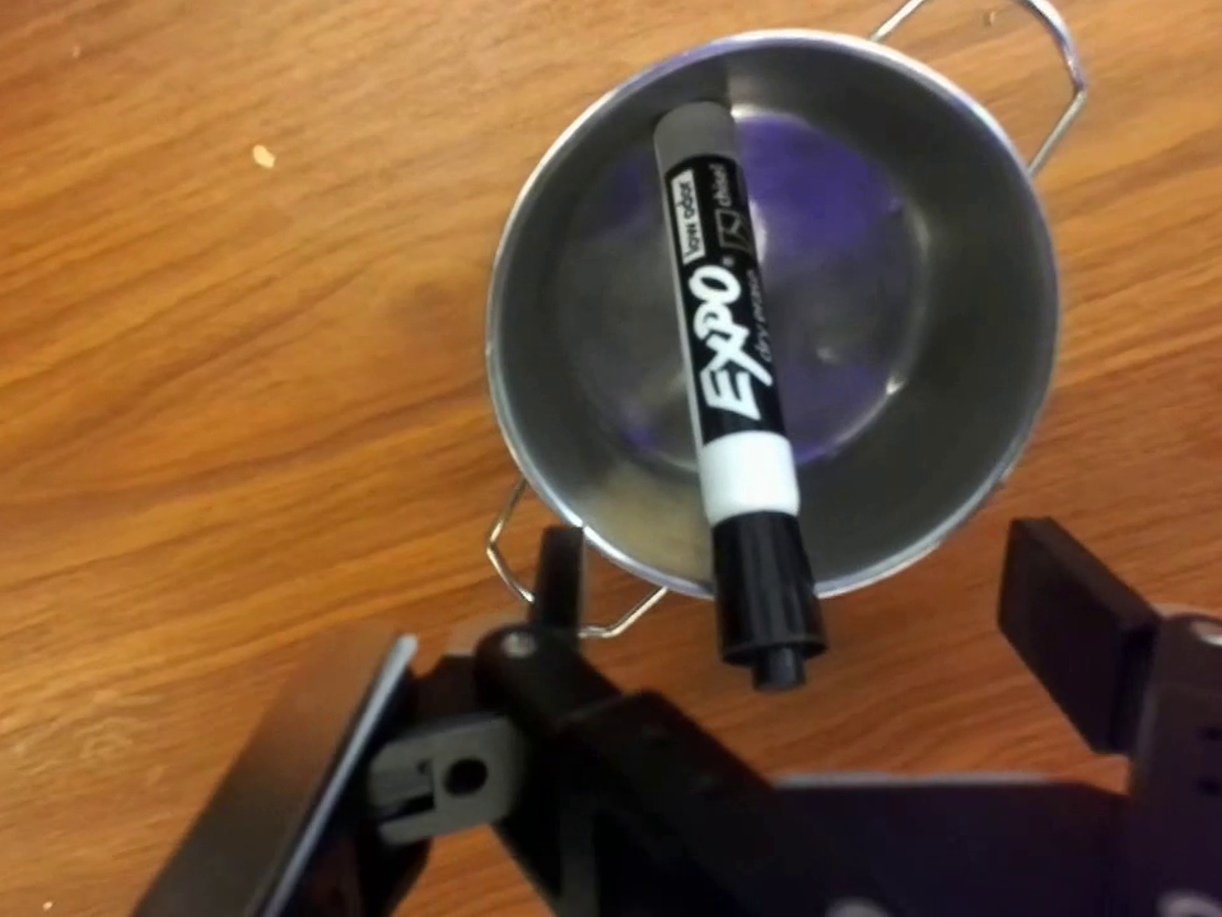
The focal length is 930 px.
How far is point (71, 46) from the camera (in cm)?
22.4
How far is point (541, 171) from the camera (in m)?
0.155
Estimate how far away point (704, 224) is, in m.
0.179
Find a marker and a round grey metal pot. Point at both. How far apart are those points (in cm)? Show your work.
Marker: at (733, 344), depth ≈ 17.5 cm
Round grey metal pot: at (978, 307), depth ≈ 19.4 cm
Difference in the image plane ≈ 5.4 cm
Depth difference = 19.4 − 17.5 = 1.9 cm
Total distance = √(difference in the image plane² + depth difference²) = √(5.4² + 1.9²) = 5.7 cm
